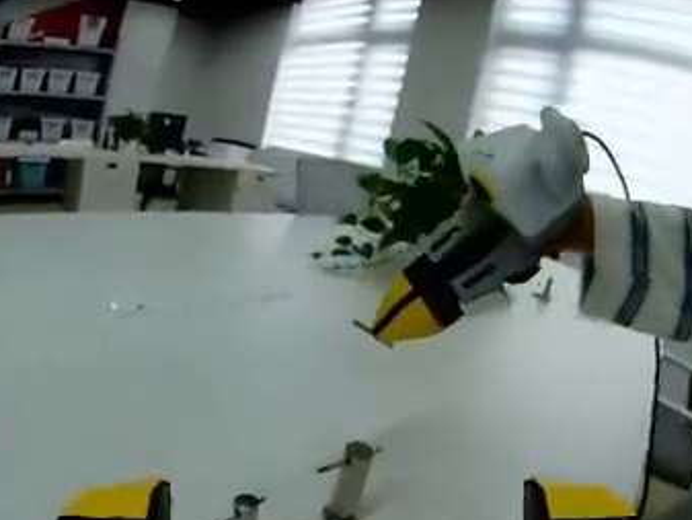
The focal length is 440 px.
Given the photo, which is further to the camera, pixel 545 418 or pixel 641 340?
pixel 641 340

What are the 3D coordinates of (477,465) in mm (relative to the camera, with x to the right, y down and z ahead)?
(121, 185, 354)

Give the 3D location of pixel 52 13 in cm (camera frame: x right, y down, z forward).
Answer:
(-341.4, -301.2, 367.2)

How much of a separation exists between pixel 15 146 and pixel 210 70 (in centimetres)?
328.7

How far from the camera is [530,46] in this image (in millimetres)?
2450

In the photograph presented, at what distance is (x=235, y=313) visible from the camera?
22.52 inches

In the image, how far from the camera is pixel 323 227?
134.7cm

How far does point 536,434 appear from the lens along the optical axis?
421 millimetres

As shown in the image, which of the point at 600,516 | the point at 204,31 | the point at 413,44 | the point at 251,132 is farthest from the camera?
the point at 204,31

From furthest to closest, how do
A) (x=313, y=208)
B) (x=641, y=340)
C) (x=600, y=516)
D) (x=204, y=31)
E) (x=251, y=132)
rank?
(x=204, y=31) > (x=251, y=132) > (x=313, y=208) > (x=641, y=340) > (x=600, y=516)

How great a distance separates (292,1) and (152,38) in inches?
74.65

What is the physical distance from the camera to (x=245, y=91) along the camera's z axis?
4.75 meters

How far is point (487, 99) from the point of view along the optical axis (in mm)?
2680

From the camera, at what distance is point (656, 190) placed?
1973mm

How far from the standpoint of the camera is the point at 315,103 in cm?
392.3

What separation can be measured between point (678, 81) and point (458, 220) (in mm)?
2586

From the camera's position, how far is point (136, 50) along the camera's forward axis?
14.900 ft

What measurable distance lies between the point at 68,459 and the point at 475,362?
0.51 meters

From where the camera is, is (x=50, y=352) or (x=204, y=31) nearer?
(x=50, y=352)

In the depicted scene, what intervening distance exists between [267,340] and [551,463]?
13.95 inches

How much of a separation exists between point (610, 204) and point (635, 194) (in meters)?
2.32

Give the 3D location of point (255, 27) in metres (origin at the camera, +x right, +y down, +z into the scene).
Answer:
(-1.068, -2.824, 4.669)

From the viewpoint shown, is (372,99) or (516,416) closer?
(516,416)
